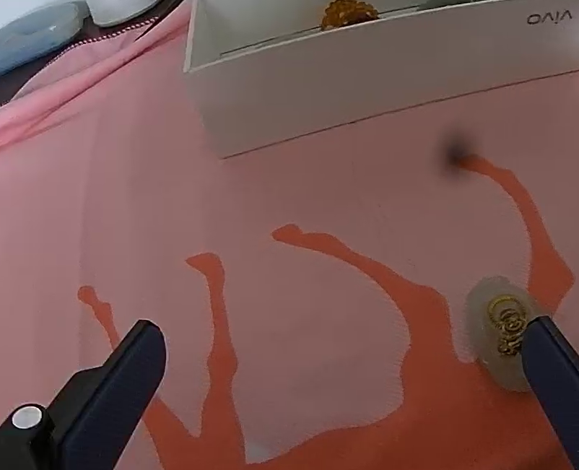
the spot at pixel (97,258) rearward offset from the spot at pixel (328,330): 4.0 centimeters
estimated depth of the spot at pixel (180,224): 17.5 centimeters
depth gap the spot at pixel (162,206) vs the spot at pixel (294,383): 5.7 centimeters
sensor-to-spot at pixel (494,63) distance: 16.9 centimeters
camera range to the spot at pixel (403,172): 16.5 centimeters
